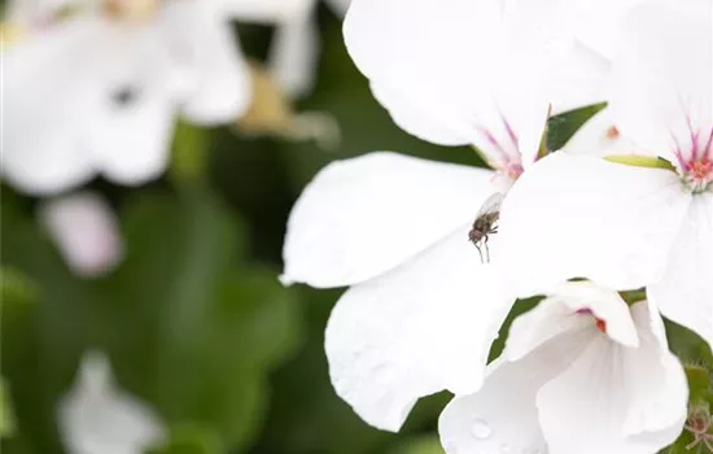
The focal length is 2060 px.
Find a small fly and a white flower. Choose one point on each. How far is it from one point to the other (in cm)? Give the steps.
Small fly: at (486, 223), depth ≈ 19.1 cm
White flower: at (398, 278), depth ≈ 19.9 cm
Difference in the image plane ≈ 1.0 cm
Depth difference = 19.9 - 19.1 = 0.8 cm
Straight-line distance = √(difference in the image plane² + depth difference²) = √(1.0² + 0.8²) = 1.3 cm
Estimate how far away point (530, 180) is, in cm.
18.2
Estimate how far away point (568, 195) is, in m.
0.18
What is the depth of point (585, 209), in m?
0.18
